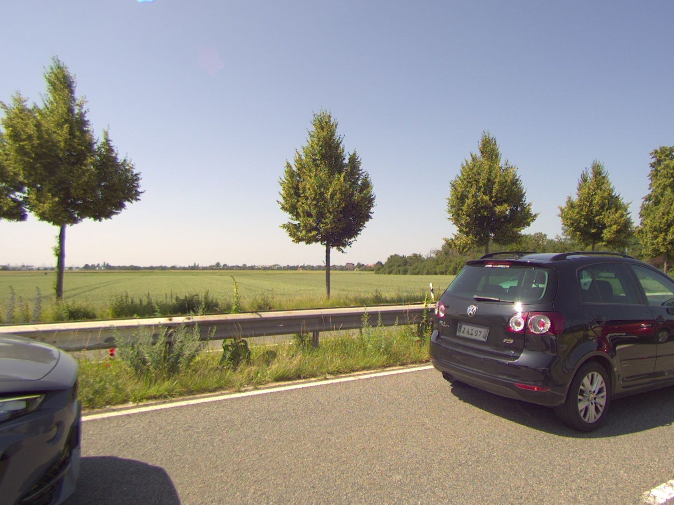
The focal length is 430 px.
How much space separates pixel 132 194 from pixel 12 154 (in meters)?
4.13

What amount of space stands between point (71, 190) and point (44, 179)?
1078mm

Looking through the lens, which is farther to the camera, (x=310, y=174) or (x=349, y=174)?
(x=349, y=174)

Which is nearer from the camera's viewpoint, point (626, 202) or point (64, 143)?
point (64, 143)

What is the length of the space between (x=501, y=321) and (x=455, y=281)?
2.18 ft

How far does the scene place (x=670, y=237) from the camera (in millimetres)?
40510

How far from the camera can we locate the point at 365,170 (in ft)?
77.5

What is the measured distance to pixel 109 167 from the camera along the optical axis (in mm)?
17508

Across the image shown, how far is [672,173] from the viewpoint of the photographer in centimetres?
4523

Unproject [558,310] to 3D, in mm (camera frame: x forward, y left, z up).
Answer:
(3730, -1973, -499)

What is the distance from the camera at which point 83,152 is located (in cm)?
1684

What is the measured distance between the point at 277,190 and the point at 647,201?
4732 centimetres

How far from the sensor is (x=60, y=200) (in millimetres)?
16762

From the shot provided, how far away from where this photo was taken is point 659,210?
135 feet

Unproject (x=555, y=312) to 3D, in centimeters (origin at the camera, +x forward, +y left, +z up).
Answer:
(365, -191, -50)

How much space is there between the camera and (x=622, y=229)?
108 feet

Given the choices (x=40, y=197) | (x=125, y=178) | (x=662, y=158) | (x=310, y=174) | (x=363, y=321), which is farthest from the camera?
(x=662, y=158)

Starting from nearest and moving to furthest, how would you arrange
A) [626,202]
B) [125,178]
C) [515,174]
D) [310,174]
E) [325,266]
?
[125,178] < [310,174] < [325,266] < [515,174] < [626,202]

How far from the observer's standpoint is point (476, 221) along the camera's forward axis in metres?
28.7

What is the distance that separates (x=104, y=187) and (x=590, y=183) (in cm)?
3427

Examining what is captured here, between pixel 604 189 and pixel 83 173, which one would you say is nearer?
pixel 83 173

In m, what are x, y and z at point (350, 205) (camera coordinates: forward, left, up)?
(23.87, -0.81, 2.53)

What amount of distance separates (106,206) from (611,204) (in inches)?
1395
